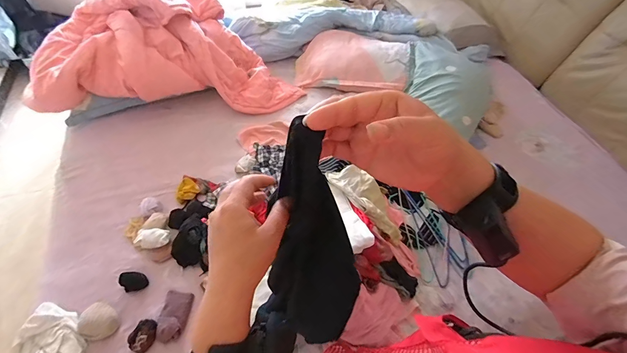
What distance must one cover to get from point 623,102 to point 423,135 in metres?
1.507

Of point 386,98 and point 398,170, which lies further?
point 398,170

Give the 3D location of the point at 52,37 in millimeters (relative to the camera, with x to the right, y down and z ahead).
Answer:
(-996, -532, 1221)

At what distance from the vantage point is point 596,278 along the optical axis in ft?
1.015

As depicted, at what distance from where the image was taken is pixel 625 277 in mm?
290

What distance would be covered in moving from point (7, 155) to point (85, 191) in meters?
0.913

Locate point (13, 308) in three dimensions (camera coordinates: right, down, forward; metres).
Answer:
(-1.191, 0.526, 1.270)

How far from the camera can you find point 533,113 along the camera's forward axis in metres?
1.477

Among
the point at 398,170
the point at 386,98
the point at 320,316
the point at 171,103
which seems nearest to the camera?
the point at 386,98

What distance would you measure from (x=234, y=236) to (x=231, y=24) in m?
1.515

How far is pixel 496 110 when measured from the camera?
1498 mm

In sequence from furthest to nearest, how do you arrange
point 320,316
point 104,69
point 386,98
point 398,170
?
1. point 104,69
2. point 320,316
3. point 398,170
4. point 386,98

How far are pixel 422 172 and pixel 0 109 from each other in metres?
2.560

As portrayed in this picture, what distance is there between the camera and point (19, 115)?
1806mm

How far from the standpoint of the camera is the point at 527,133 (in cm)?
145.8

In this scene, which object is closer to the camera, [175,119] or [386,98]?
[386,98]

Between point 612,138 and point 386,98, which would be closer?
point 386,98

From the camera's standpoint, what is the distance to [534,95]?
155.1 centimetres

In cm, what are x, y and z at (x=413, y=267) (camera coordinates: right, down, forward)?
(31.7, 28.7, 101.1)

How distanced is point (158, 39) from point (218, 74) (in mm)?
247

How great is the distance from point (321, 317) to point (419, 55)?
128.2cm

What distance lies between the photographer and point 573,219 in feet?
1.101

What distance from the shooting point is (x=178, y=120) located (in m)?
1.340
